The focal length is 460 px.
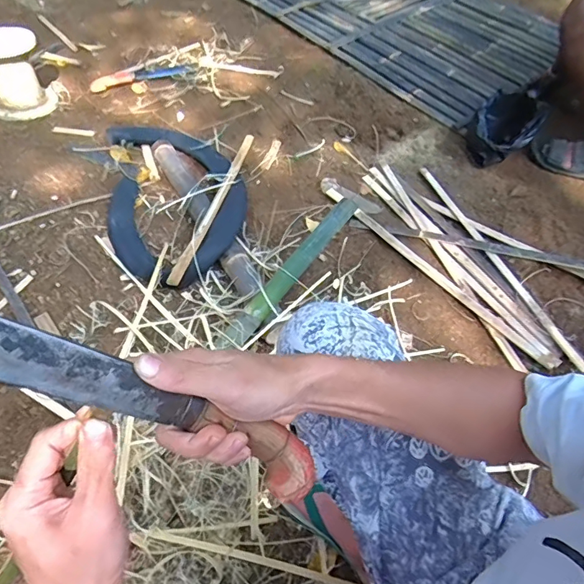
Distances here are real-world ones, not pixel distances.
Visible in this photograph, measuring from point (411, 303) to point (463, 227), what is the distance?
29.4 cm

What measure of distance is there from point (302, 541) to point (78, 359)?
619 mm

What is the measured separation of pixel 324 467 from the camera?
0.525 meters

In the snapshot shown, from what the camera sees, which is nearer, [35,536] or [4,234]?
[35,536]

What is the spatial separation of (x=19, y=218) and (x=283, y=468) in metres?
1.040

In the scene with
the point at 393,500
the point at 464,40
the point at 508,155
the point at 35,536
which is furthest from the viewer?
the point at 464,40

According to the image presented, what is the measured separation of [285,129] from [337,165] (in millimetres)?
241

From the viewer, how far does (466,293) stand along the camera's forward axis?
3.486 feet

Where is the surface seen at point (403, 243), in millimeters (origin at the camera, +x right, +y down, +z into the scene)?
(284, -123, 1159)

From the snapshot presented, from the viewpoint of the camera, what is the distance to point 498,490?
1.671ft

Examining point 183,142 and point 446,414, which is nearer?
point 446,414

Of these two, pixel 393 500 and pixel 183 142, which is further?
pixel 183 142

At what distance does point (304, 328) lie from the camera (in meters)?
0.478

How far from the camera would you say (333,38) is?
1.835 m

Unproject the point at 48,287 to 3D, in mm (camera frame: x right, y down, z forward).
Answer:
(-535, -10, 1032)

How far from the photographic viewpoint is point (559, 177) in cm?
132.4

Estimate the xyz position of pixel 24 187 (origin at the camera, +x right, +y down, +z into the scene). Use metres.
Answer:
(-0.696, -0.272, 1.230)

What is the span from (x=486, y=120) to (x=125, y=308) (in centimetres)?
115.3

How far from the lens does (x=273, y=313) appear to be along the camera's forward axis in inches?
37.65

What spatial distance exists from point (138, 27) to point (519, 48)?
1563mm

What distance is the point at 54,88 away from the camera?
158.6cm

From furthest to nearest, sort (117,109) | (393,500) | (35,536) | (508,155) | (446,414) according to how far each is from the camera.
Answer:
(117,109) → (508,155) → (393,500) → (446,414) → (35,536)

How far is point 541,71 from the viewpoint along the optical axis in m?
1.702
